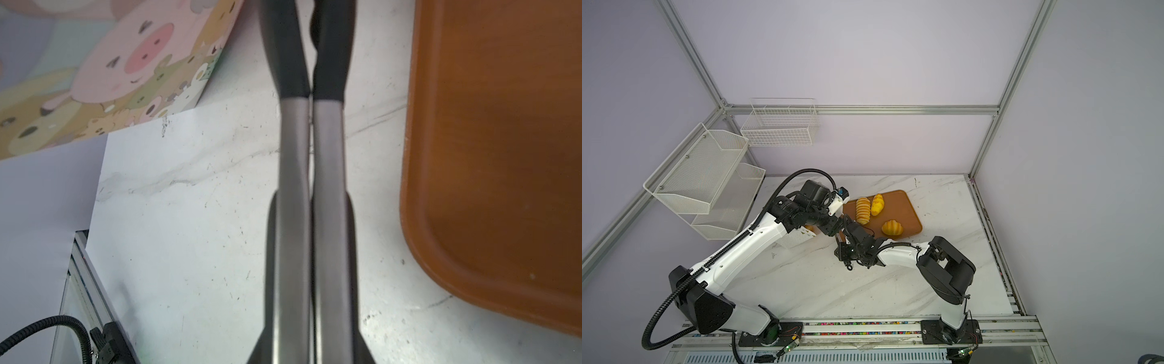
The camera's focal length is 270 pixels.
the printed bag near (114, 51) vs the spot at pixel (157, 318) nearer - The printed bag near (114, 51).
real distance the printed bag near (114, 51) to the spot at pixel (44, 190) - 17.0 inches.
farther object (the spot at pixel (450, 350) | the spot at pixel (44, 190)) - The spot at pixel (44, 190).
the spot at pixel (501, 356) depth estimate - 4.2 inches.
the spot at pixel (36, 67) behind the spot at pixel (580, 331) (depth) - 1.7 inches.
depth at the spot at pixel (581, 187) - 3.6 inches.
